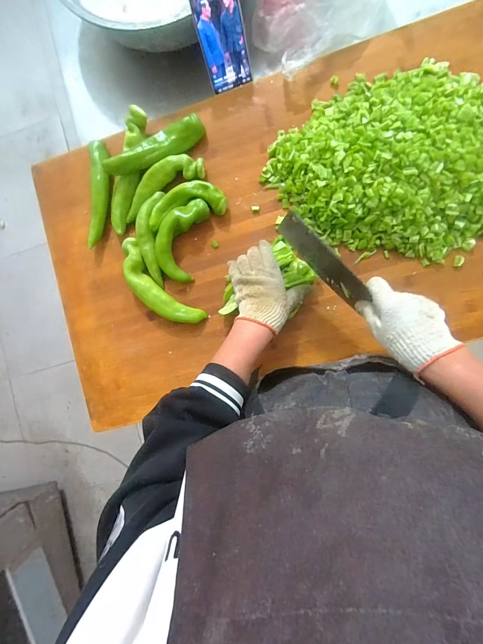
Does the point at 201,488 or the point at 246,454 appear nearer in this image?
the point at 201,488

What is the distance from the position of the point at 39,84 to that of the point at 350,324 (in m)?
1.941

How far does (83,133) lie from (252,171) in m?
0.377

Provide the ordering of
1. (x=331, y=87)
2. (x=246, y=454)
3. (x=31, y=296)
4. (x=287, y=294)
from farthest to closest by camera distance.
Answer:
(x=31, y=296) → (x=331, y=87) → (x=287, y=294) → (x=246, y=454)

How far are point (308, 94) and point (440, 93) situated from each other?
20.8cm

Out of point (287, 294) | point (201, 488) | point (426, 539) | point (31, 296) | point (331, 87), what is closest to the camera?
point (426, 539)

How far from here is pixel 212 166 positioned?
56.7 centimetres

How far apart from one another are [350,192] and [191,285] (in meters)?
0.313

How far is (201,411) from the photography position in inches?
14.47

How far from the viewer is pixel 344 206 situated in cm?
50.2

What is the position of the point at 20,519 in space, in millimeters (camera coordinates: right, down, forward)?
(-853, 762, 1167)

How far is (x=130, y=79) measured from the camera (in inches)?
25.20

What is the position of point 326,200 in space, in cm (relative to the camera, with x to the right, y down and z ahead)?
(13.9, -20.0, 50.5)

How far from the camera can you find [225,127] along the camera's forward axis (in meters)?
0.566

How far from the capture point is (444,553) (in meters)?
0.161

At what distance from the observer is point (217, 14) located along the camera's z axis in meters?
0.488

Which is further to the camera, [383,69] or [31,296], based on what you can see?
[31,296]

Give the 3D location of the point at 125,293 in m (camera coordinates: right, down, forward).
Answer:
(-0.225, -0.056, 0.588)

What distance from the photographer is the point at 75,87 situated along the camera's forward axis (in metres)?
0.641

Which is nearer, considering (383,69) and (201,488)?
(201,488)

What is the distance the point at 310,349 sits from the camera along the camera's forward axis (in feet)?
1.761

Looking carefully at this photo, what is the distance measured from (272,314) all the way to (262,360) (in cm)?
10.8

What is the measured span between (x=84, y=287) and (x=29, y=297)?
1243 millimetres
